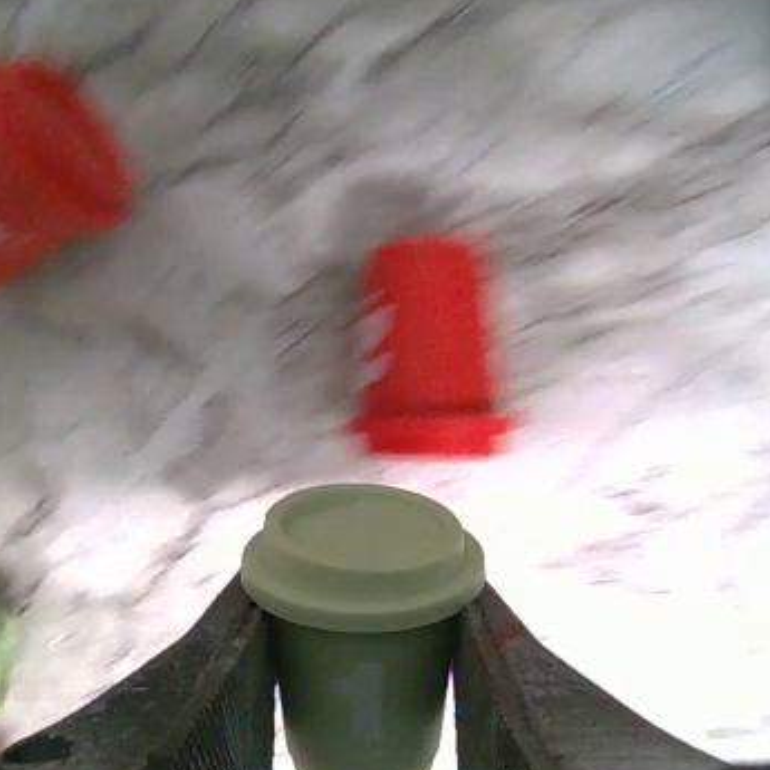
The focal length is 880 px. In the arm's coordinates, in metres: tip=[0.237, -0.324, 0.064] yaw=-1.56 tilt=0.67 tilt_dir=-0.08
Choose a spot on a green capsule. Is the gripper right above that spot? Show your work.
Green capsule: pixel (362, 559)
Spot straight below the gripper: (344, 588)
Error right in the image ~ 0.002 m
Error up in the image ~ 0.012 m
Image right, in the arm's axes = (cos(yaw), sin(yaw)) = (cos(-1.56), sin(-1.56)) = (0.011, -1.000)
Image up, in the arm's axes = (-sin(yaw), cos(yaw)) = (1.000, 0.011)
Move = error right * image right + error up * image up = 0.002 * (0.011, -1.000) + 0.012 * (1.000, 0.011) = (0.012, -0.002) m
Target = tip + move = (0.237, -0.324) + (0.012, -0.002) = (0.249, -0.326) m
Distance to move = sqrt(0.012**2 + (-0.002)**2) = 0.012 m
Lined up (within 0.02 m)? 0.012 < 0.02, so yes
